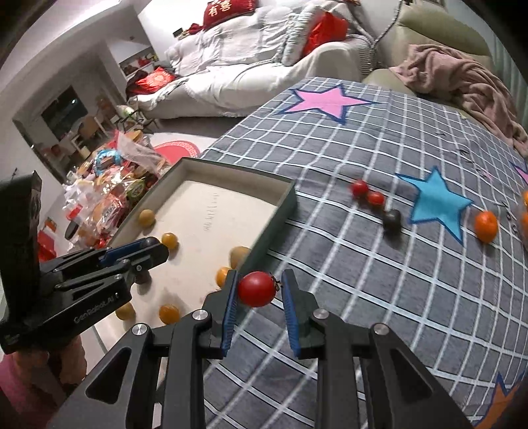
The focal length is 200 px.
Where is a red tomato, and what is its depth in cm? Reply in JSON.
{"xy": [257, 288], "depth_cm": 10.9}
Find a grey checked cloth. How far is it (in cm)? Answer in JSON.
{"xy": [248, 392], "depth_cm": 13.7}
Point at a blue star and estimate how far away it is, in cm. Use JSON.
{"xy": [431, 201], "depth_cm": 18.1}
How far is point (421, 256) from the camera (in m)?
0.160
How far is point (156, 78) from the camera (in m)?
1.758
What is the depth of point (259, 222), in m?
0.235
